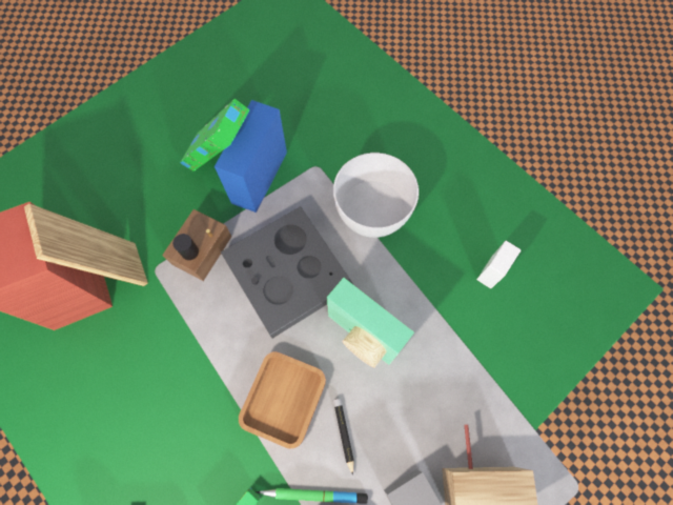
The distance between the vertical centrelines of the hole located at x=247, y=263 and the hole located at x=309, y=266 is 80 mm.
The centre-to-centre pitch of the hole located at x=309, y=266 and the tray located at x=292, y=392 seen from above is 166 mm.
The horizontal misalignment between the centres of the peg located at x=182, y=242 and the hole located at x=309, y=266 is 152 mm.
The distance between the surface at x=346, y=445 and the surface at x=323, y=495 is 58 mm.
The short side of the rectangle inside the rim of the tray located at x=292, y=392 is 70 mm.
